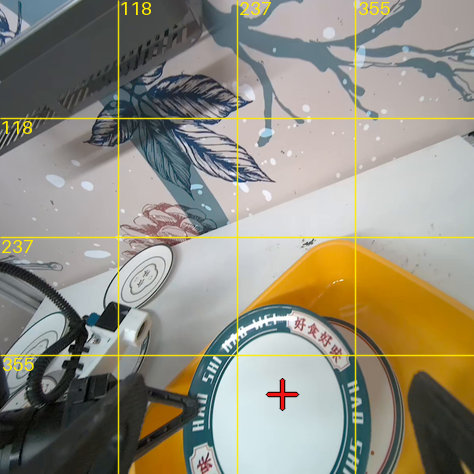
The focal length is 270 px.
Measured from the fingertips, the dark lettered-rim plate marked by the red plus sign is 7.4 in away.
